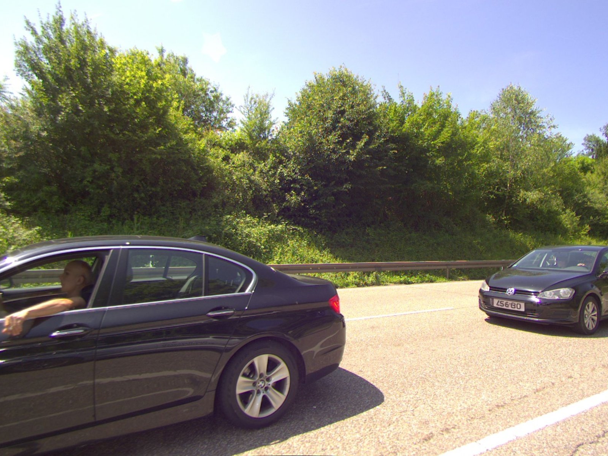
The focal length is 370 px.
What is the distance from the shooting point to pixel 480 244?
2087 cm

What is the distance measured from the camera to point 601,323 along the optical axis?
6.62 meters

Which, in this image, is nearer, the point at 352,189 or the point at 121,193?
the point at 121,193

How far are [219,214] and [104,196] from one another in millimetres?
4045

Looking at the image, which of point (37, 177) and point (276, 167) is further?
point (276, 167)

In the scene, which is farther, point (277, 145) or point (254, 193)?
point (277, 145)

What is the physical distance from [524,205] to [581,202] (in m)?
6.39

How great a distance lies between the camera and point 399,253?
56.8 ft

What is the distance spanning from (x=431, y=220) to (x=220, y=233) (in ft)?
41.6

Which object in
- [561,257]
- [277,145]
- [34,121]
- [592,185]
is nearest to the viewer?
[561,257]

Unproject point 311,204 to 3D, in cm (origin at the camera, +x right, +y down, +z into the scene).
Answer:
(30, -102, 1675)

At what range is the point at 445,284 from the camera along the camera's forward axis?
1263cm

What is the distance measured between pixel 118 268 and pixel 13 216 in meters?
11.9

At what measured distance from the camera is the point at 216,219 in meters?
14.4

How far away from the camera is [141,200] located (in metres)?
13.3

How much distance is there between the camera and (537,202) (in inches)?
925

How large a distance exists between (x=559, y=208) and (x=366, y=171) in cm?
1907

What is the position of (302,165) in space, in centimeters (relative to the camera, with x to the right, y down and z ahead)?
(-7, -262, 1624)

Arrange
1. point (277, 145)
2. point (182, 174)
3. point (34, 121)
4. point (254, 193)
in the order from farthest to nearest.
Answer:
point (277, 145)
point (254, 193)
point (182, 174)
point (34, 121)

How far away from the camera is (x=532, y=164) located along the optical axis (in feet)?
78.5

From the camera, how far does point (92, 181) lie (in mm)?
12336

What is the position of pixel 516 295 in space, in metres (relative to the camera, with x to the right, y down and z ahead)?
(3.64, 1.11, 6.47)

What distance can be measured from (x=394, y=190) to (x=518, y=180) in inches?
433
